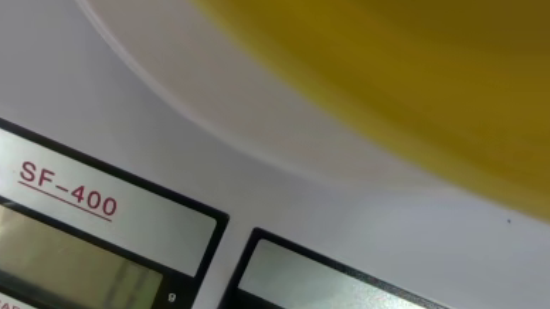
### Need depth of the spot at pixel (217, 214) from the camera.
The camera sees the spot at pixel (217, 214) at a depth of 9 centimeters.

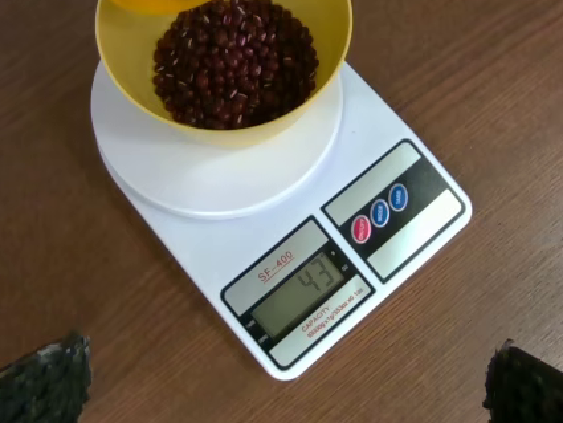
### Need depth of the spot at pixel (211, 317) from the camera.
The camera sees the spot at pixel (211, 317) at a depth of 25 centimeters.

